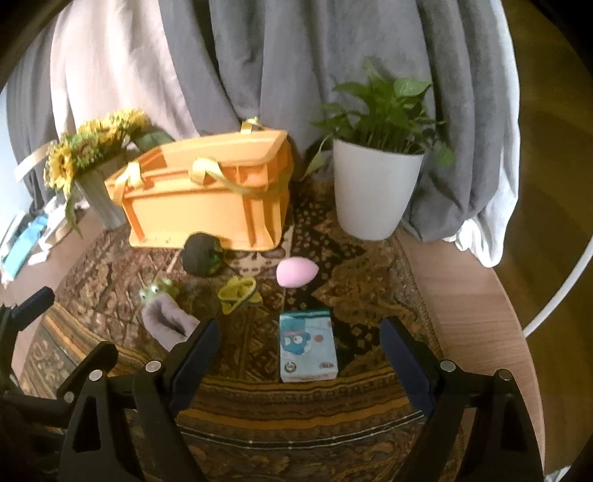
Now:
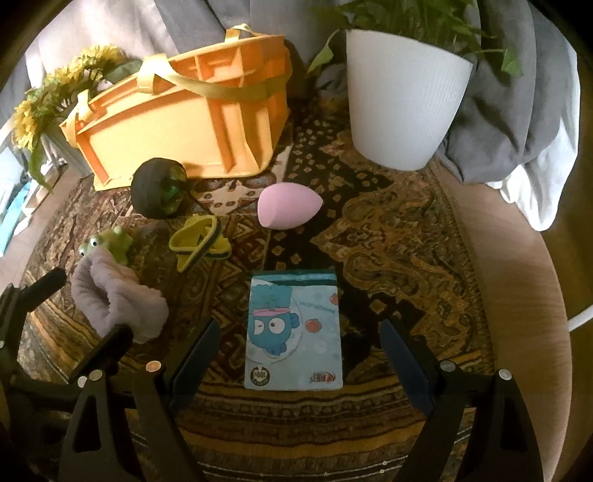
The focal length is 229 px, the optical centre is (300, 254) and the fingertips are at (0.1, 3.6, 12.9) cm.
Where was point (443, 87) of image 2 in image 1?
[400, 181]
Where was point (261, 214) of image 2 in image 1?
[279, 278]
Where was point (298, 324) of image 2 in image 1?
[310, 338]
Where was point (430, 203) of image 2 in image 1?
[393, 263]
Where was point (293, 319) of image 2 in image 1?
[307, 336]
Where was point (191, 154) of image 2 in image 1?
[224, 231]
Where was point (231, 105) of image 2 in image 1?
[257, 200]
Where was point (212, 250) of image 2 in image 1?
[250, 300]
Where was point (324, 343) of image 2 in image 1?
[326, 348]
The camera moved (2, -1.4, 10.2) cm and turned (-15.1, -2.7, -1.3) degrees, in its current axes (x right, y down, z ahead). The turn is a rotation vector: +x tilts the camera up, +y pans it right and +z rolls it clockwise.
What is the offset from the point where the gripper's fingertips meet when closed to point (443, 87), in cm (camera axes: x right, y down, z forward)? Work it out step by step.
In image 1: (400, 181)
Lens distortion: too large to triangulate
Depth by eye ≈ 13.6 cm
Right of the camera ≈ 13.1 cm
Down from the camera ≈ -15.3 cm
From the fingertips = (right, down, depth) − fingertips = (13.1, -15.3, 13.6) − (0.1, 3.6, 12.9) = (13.0, -18.9, 0.7) cm
Between the fingers? no
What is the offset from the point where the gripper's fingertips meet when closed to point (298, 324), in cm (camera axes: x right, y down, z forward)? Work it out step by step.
In image 1: (310, 338)
Lens distortion: too large to triangulate
Depth by eye ≈ 11.9 cm
Right of the camera = (x − centre x) × depth / focal length = (298 − 300) × 11.9 / 229 = -0.1 cm
Down from the camera = (y − centre y) × depth / focal length = (324 − 254) × 11.9 / 229 = 3.6 cm
From the fingertips = (right, down, depth) − fingertips = (-0.1, 3.6, 11.9) − (0.1, 3.6, 12.9) = (-0.2, 0.0, -1.0) cm
Between the fingers? yes
